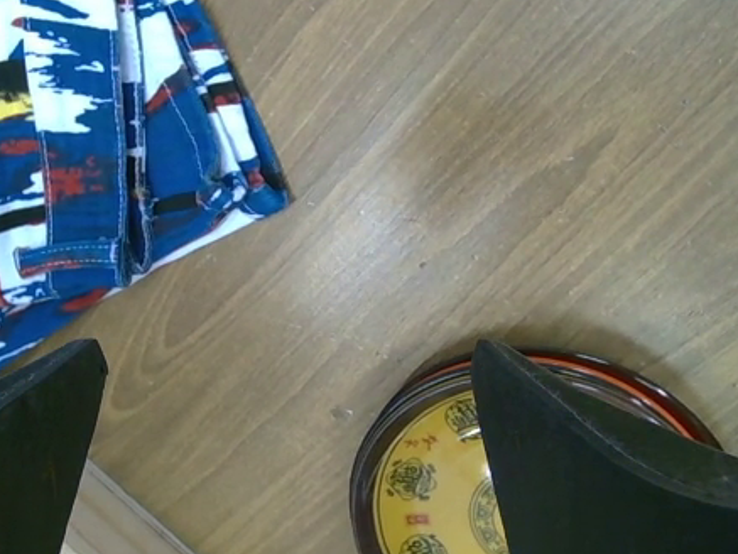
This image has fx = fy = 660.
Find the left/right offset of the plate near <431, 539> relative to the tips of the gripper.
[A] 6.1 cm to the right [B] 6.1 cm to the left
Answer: A
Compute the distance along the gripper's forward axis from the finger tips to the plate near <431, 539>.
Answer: 1.8 cm
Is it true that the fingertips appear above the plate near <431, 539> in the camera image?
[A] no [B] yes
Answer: B
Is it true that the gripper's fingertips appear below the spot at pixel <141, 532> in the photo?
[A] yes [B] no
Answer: B
